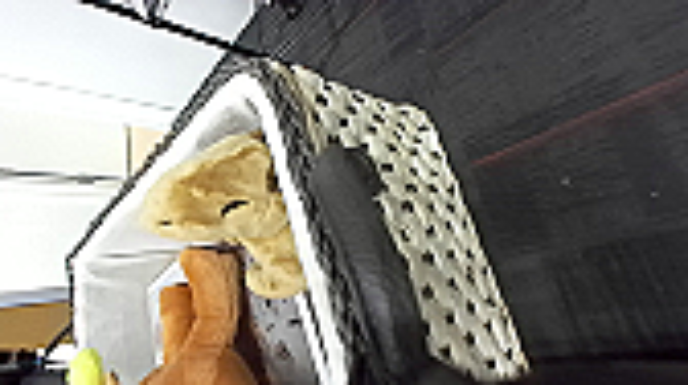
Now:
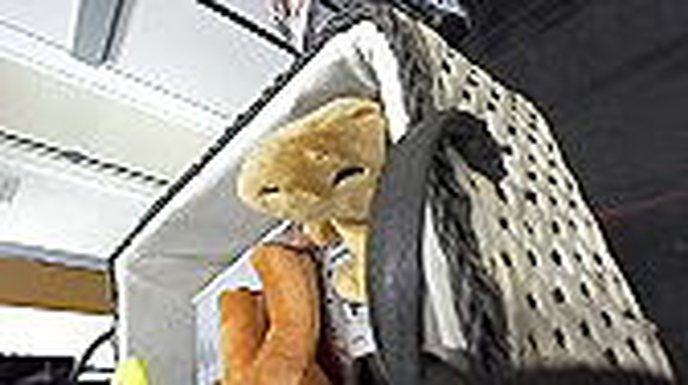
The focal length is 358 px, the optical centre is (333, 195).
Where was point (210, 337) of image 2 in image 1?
[160, 324]
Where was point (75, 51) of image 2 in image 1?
out of view
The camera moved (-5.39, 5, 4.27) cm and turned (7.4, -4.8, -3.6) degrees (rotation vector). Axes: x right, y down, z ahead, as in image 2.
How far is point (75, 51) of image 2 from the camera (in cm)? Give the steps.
Match in image 1: out of view, so can't triangulate
Estimated depth ≈ 82.6 cm
